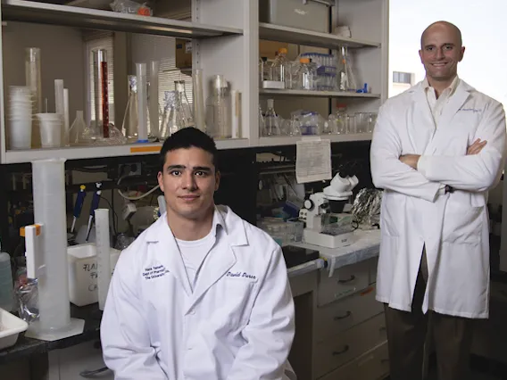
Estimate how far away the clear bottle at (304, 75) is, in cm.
277.9
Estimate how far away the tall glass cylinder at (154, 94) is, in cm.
213.7
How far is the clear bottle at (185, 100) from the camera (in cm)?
226.2
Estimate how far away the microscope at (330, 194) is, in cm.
259.0
